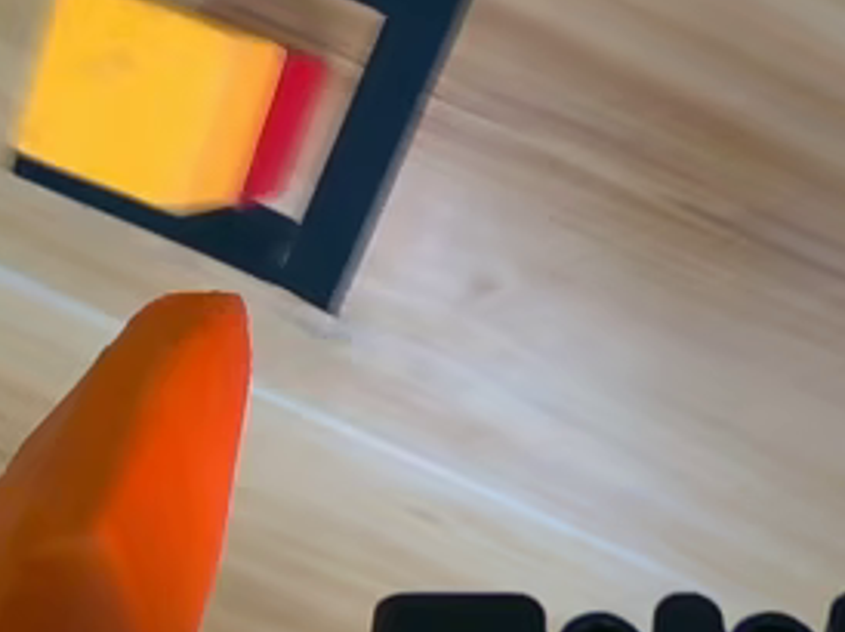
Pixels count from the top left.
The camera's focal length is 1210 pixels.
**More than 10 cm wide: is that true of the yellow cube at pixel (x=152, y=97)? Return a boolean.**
False

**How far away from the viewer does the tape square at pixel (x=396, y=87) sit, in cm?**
Approximately 33.2 cm.

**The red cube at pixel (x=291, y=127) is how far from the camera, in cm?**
Maybe 31.8 cm.

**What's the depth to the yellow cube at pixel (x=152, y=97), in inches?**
The yellow cube at pixel (x=152, y=97) sits about 10.0 in away.

